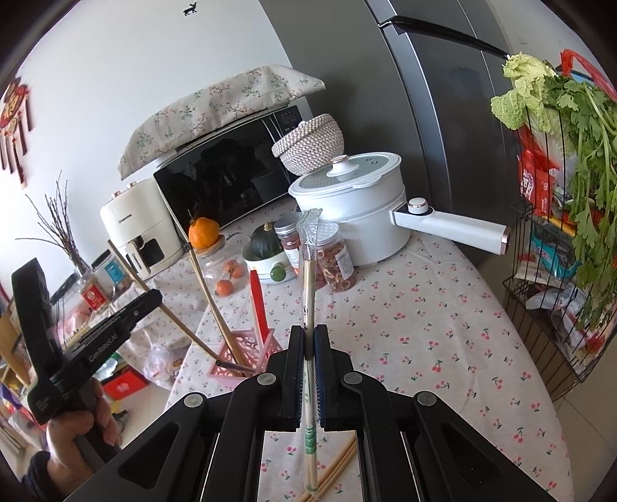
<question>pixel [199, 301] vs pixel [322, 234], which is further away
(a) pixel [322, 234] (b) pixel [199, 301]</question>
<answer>(b)</answer>
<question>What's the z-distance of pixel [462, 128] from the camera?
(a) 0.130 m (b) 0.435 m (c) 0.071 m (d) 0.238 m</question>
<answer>(b)</answer>
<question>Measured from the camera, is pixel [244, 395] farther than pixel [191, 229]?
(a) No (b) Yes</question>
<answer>(a)</answer>
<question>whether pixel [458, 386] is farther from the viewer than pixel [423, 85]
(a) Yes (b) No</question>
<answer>(b)</answer>
